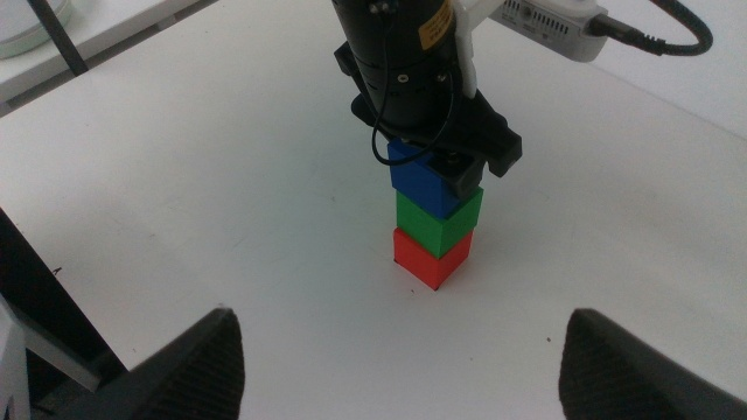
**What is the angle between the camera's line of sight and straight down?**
37°

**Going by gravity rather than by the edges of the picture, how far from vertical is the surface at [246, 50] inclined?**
90°

